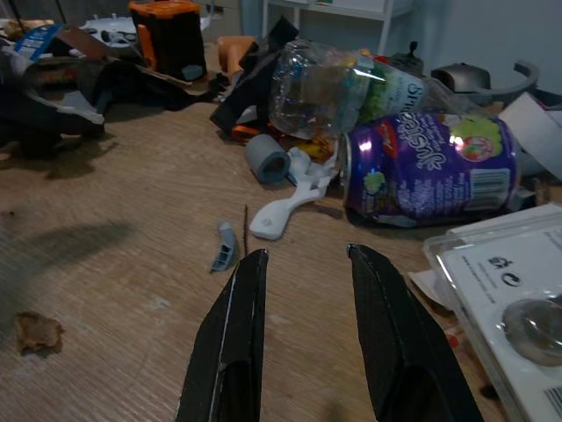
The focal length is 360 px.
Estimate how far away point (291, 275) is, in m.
0.21
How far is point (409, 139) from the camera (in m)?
0.22
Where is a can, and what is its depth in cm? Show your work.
Location: (428, 167)
Edge pixels: (343, 175), (518, 160)
Apparent span = √((518 − 343)² + (175 − 160)²) = 176 px
Real span ≈ 10.2 cm
Distance = focal length × real span ÷ apparent span = 360 × 10.2 ÷ 176 = 20.9 cm
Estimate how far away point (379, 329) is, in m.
0.08
